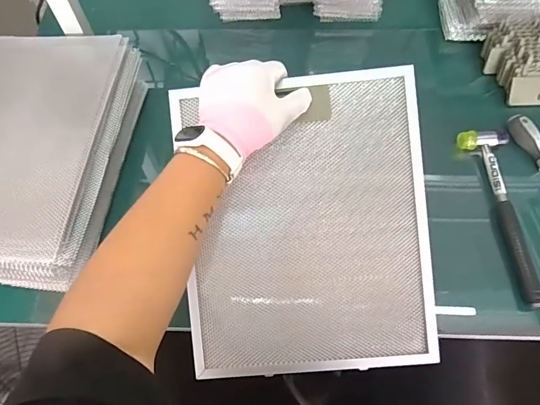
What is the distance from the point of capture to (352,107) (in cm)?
45.9

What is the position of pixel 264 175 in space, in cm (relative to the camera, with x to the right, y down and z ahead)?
(-0.7, -3.1, 46.3)

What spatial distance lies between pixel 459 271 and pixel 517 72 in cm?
48.5

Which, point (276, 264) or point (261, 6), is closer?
point (276, 264)

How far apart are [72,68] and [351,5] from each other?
0.48 m

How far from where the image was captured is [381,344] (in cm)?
47.5

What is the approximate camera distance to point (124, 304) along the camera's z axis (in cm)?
30.1

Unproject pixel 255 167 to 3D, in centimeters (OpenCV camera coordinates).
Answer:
(-1.7, -4.1, 45.9)

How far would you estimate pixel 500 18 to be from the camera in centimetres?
62.7

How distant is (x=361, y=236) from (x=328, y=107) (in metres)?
0.15

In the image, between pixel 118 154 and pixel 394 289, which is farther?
pixel 118 154

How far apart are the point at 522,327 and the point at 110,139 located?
881 mm

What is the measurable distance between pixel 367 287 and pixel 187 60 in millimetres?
772

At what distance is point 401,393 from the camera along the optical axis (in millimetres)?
600

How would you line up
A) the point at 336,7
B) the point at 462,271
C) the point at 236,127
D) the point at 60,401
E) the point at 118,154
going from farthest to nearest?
1. the point at 462,271
2. the point at 336,7
3. the point at 118,154
4. the point at 236,127
5. the point at 60,401

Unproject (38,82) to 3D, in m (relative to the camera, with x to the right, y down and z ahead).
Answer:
(-0.374, -0.193, 0.620)

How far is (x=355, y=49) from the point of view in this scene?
759mm

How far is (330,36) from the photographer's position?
72.6 centimetres

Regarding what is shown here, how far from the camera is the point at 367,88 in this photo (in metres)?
0.46

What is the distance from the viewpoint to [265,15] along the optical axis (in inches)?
27.15

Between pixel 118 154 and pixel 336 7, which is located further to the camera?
pixel 336 7

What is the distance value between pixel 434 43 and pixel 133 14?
0.56m

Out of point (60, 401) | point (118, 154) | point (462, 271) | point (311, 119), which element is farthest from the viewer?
point (462, 271)
